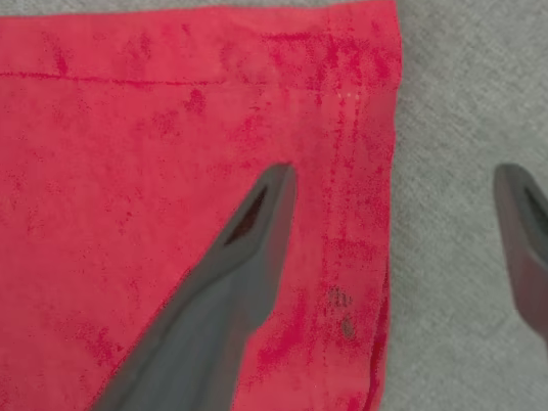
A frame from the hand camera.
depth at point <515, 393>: 158 millimeters
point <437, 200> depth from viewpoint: 140 millimeters
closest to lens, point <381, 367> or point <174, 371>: point <174, 371>
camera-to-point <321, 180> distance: 142 millimeters
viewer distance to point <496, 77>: 127 millimeters
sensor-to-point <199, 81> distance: 140 millimeters
